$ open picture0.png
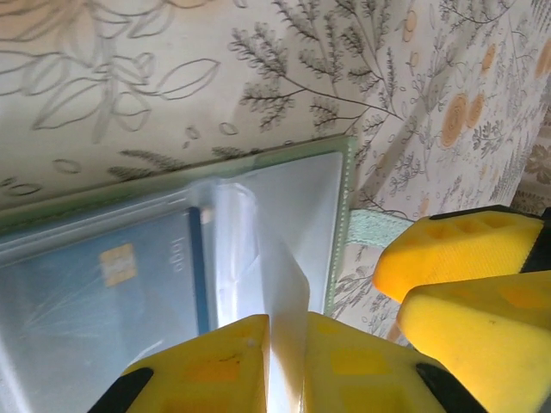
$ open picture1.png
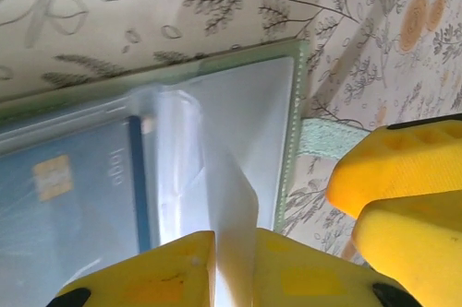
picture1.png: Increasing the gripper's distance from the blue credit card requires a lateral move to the right.
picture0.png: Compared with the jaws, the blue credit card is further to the left in the image.
